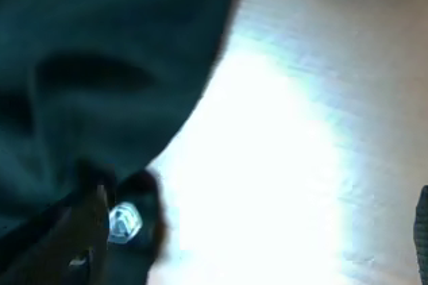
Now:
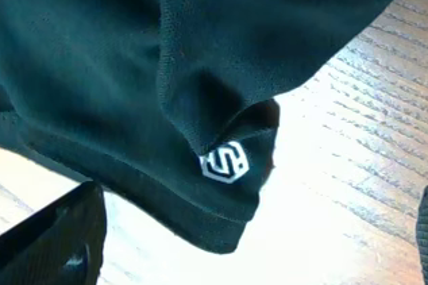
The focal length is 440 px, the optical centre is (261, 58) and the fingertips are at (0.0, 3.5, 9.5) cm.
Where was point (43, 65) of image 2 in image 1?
out of view
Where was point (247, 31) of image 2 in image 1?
[106, 125]
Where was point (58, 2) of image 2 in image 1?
out of view
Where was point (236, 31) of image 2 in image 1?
[98, 127]
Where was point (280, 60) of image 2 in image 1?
[134, 142]
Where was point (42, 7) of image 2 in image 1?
out of view
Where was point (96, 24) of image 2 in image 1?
[3, 136]
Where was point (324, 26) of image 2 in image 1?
[159, 112]
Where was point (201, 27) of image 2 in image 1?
[73, 127]
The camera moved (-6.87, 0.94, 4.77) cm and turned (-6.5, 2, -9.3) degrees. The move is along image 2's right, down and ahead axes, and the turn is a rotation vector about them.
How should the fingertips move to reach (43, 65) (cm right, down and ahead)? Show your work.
Same point in image 1: out of view, so can't triangulate
Estimated depth ≈ 16.6 cm
Right of the camera = (x - centre x) · depth / focal length = (43 - 261) · 16.6 / 440 = -8.2 cm
Down from the camera = (y - centre y) · depth / focal length = (65 - 58) · 16.6 / 440 = 0.3 cm
From the fingertips = (right, down, depth) - fingertips = (-8.2, 0.3, 16.6) - (0.0, 3.5, 9.5) = (-8.2, -3.2, 7.1) cm
Is that point where the fingertips would close? no
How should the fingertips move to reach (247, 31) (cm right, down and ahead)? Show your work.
Same point in image 1: (106, 125)
Lens distortion: small
With the camera's turn undone = (106, 125) rotated by (6.5, -2, 9.3) degrees = (85, 48)
Shift in x = 85 - 247 = -162 px
Pixels from centre = 85 - 261 = -176 px
Depth = (focal length · move right - pixels from centre · move ahead) / shift = (440 · (-6.87) - (-176) · 4.77) / (-162) = (-3022.8 - (-839.52)) / (-162) = -2183.28 / (-162) = 13.5 cm
Right of the camera = (x - centre x) · depth / focal length = (247 - 261) · 13.5 / 440 = -0.4 cm
Down from the camera = (y - centre y) · depth / focal length = (31 - 58) · 13.5 / 440 = -0.8 cm
From the fingertips = (right, down, depth) - fingertips = (-0.4, -0.8, 13.5) - (0.0, 3.5, 9.5) = (-0.4, -4.3, 4.0) cm
Is that point where the fingertips would close? no
